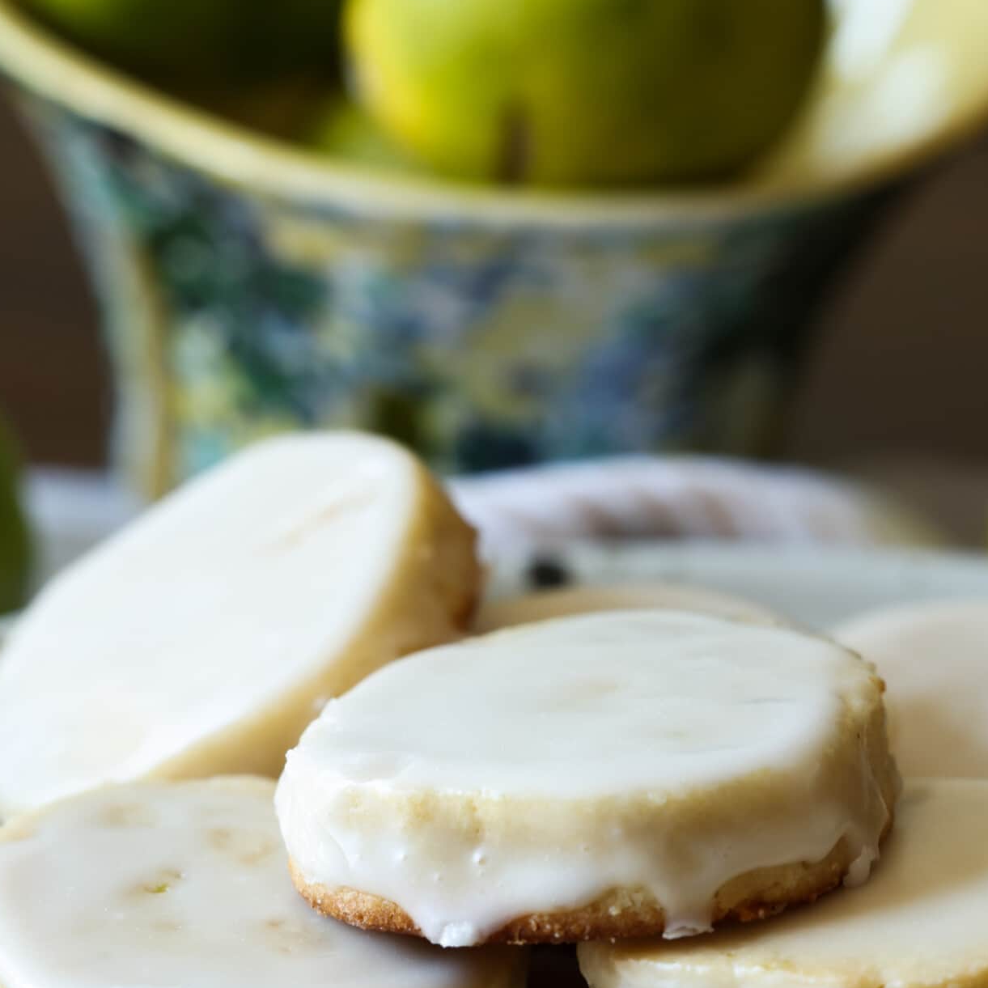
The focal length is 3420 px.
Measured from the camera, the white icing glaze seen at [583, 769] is 27 centimeters away.
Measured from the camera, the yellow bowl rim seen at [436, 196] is 46 centimeters away.
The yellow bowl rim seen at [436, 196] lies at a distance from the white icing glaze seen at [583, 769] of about 20 centimeters.
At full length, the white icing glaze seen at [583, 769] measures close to 5 centimeters.
